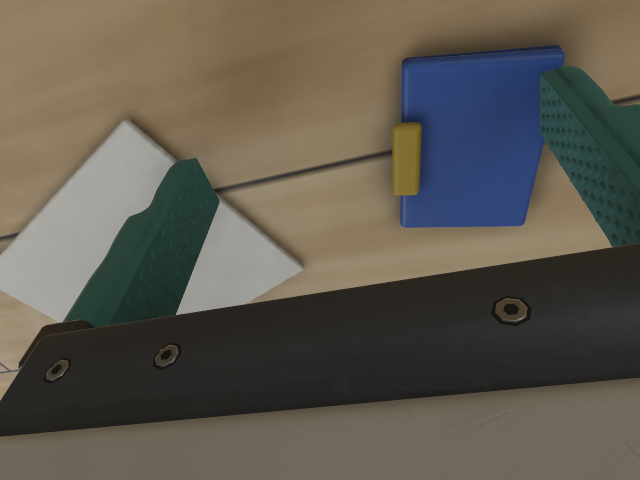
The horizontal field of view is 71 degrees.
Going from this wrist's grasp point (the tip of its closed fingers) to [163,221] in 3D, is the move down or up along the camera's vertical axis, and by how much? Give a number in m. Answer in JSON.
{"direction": "down", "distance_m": 0.026}

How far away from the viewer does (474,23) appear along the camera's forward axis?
0.460 ft

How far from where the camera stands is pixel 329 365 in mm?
60

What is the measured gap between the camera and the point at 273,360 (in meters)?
0.063

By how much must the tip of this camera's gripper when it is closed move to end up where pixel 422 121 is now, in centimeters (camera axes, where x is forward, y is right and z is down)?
(0.7, 2.2, -1.0)

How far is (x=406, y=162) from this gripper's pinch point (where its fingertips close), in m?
0.023

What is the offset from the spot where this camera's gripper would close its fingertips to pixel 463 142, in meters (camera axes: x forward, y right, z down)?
(0.011, 0.038, -0.003)

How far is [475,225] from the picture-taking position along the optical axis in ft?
0.602

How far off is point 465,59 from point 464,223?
0.066m

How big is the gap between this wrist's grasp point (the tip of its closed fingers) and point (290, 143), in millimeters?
34

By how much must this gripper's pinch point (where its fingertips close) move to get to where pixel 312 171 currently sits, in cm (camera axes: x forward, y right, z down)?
(3.1, -1.6, 0.4)

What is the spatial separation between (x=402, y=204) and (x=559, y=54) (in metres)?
0.073

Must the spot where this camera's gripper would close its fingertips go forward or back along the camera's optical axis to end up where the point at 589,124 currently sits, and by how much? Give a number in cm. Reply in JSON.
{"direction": "back", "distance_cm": 4.5}

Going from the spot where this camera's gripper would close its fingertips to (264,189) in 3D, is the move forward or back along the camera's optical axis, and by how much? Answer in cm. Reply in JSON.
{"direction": "forward", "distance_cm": 3.9}

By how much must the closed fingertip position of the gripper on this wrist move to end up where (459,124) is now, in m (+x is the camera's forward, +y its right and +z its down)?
(0.006, 0.035, -0.008)

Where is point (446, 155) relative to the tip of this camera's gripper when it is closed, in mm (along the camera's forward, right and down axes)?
(15, 33, 1)

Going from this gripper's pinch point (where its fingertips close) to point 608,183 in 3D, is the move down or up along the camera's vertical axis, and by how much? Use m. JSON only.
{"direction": "down", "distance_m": 0.019}

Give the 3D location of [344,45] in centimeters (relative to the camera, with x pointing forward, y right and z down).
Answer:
(14.7, 0.8, -6.4)

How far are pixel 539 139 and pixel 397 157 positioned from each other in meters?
0.049

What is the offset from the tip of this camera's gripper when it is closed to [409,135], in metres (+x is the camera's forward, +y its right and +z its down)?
(0.007, 0.018, -0.005)
